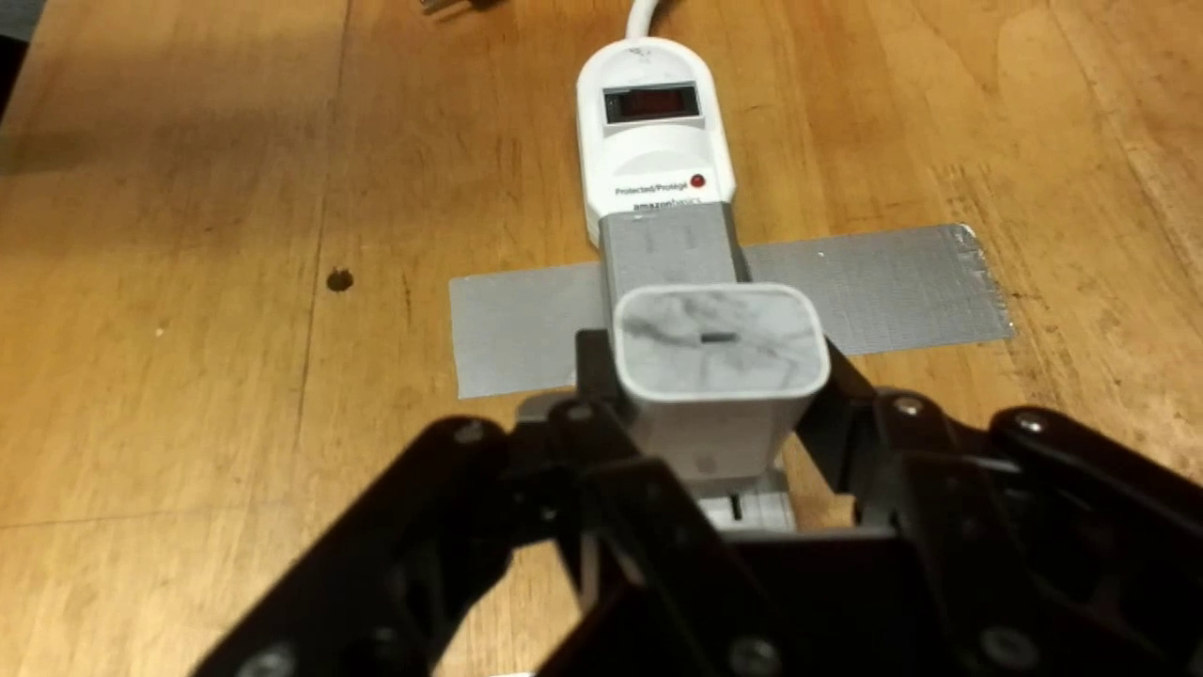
Edge to edge, the white charger block located at (720, 344) spans 4 cm.
From the lens, the white charger block located at (720, 344) is about 14 cm away.
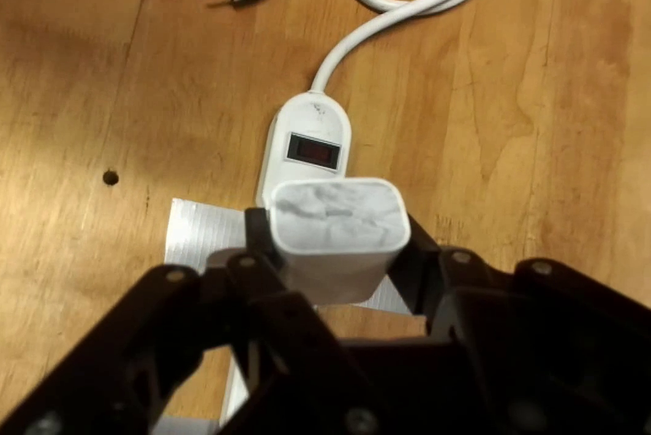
Edge to edge, the white rounded-block plastic adapter located at (338, 218) spans 4 cm.
From the lens, the white rounded-block plastic adapter located at (338, 218) is about 14 cm away.
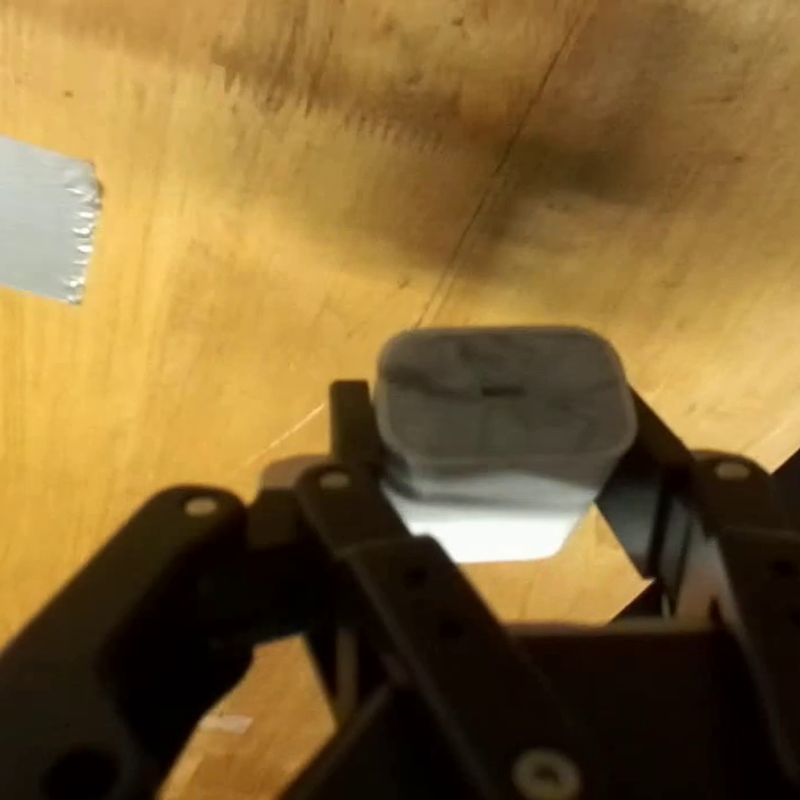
From the lens, the white rounded-block plastic adapter located at (504, 403) is about 14 cm away.
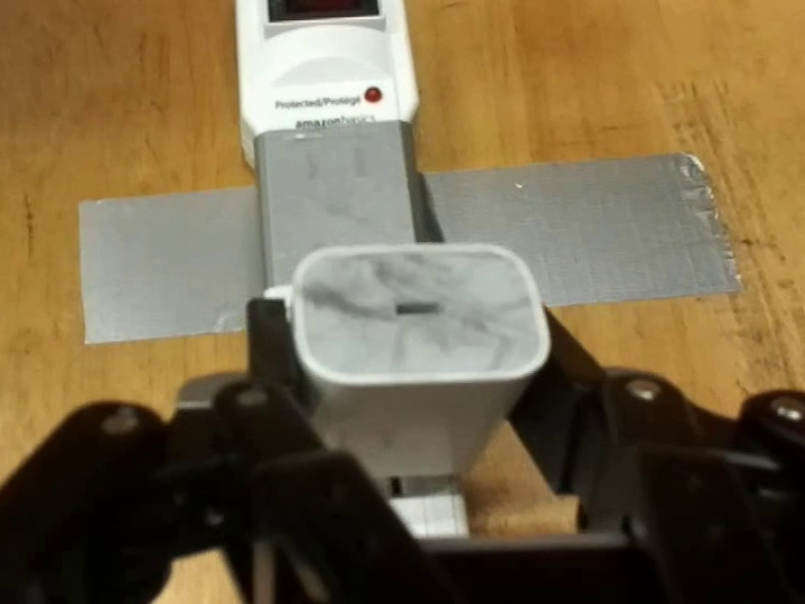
From the lens, the white rounded-block plastic adapter located at (419, 318) is about 14 cm away.
